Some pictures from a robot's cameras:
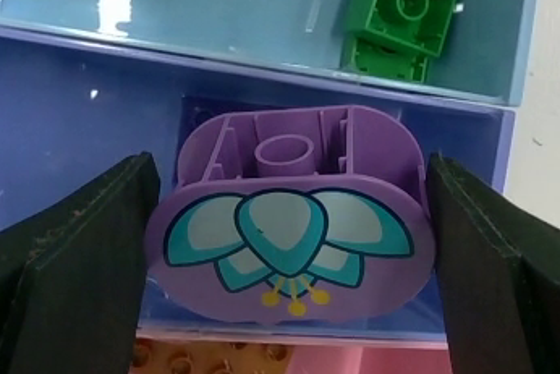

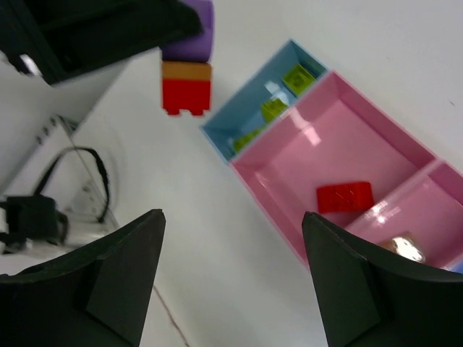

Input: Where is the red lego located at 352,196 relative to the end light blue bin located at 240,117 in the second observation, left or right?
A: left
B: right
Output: B
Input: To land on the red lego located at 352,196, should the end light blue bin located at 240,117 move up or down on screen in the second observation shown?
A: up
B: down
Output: B
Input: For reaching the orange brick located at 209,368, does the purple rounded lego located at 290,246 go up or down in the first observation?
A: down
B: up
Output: A
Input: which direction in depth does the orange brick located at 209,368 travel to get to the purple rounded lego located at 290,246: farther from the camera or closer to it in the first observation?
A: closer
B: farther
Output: A
